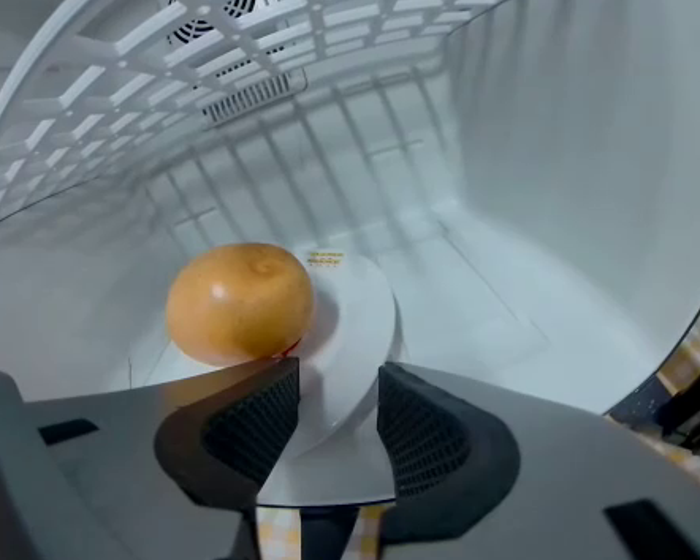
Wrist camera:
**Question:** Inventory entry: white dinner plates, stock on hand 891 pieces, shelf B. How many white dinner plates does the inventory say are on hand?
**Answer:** 891 pieces

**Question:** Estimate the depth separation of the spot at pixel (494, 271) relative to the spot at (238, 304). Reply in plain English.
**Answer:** Something like 4.8 cm.

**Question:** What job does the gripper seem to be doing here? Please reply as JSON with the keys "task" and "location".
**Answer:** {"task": "picking up or placing a round food-like item on a plate", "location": "inside a white compartment"}

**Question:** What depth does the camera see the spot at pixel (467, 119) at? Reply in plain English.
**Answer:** The camera is 16.1 cm from the spot at pixel (467, 119).

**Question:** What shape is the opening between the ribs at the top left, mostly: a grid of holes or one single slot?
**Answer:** A grid of holes

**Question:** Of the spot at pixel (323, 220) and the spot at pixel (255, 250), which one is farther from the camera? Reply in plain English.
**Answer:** It would be the spot at pixel (323, 220).

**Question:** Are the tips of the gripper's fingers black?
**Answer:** Yes, they're black

